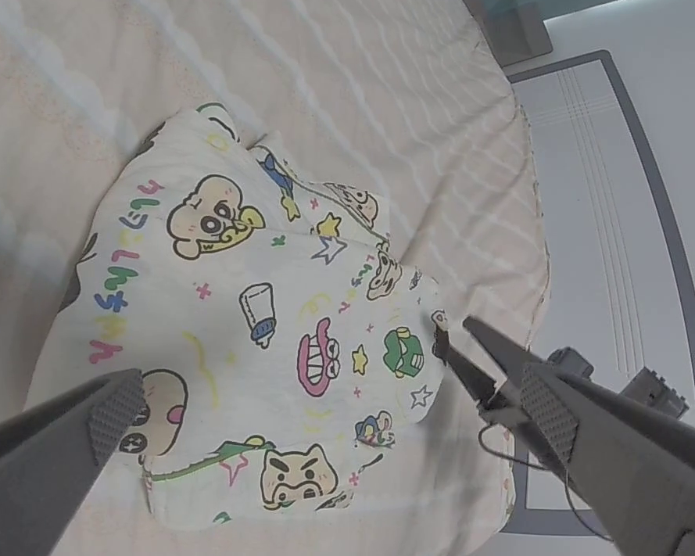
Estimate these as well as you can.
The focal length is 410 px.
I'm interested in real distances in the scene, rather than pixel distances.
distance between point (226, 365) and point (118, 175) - 10.8 cm
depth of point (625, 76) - 113.1 cm
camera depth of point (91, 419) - 7.9 cm
